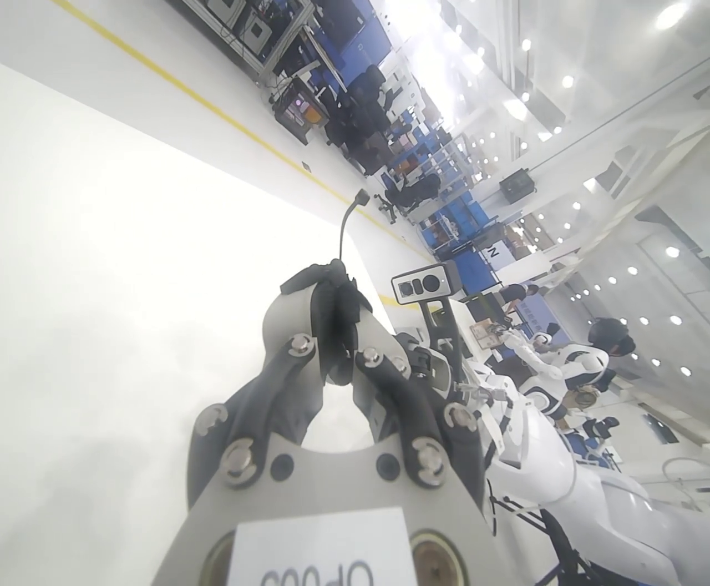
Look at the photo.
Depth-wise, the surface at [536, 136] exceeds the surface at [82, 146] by 5716 millimetres.
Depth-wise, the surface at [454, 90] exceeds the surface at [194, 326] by 5797 millimetres.
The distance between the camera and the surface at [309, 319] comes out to 112 millimetres.
